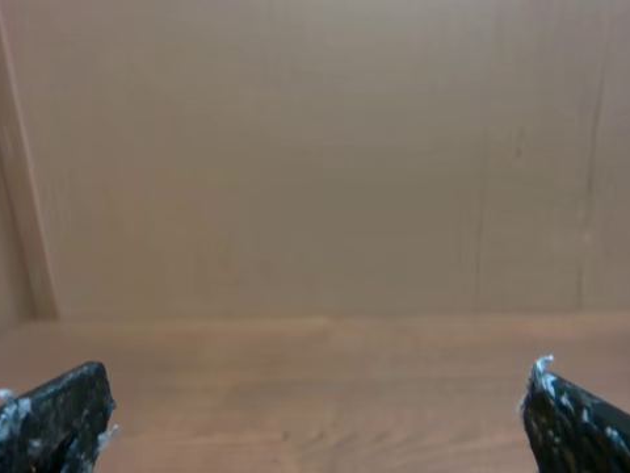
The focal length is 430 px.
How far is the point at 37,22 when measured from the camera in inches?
23.72

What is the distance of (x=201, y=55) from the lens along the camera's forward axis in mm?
588

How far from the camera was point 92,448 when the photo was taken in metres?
0.090

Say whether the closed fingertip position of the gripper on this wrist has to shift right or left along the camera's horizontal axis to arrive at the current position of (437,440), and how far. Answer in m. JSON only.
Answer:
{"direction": "right", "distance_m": 0.112}

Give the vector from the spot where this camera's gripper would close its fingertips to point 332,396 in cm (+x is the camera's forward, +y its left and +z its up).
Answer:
(37.2, -1.8, -14.1)

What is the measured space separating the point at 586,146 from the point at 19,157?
0.822m

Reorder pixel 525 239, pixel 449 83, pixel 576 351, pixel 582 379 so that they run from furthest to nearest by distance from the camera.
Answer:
pixel 525 239 → pixel 449 83 → pixel 576 351 → pixel 582 379

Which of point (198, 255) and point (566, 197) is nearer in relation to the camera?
point (566, 197)

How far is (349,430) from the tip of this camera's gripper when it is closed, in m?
0.354

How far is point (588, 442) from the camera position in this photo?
0.073m

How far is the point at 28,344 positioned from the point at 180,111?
16.35 inches

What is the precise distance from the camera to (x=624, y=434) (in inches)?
2.58

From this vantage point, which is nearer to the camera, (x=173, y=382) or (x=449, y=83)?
(x=173, y=382)

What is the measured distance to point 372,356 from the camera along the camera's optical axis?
0.538 meters

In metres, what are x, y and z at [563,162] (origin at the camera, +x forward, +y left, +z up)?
(0.573, -0.340, 0.101)

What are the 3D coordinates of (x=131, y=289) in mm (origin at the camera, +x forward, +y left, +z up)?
(686, 292, -85)

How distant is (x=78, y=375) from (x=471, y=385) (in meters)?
0.460

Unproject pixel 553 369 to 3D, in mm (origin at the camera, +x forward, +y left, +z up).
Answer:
(481, -274, -153)

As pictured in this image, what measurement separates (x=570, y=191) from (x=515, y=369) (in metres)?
0.267

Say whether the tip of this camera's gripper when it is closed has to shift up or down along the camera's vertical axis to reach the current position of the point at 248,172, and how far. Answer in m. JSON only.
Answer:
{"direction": "up", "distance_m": 0.126}

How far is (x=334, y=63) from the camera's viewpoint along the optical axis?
572 mm

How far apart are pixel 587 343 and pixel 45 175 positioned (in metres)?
0.800

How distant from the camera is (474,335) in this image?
22.42 inches

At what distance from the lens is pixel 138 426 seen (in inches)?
17.42

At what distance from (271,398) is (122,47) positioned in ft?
1.670

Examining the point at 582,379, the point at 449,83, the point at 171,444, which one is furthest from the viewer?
the point at 449,83
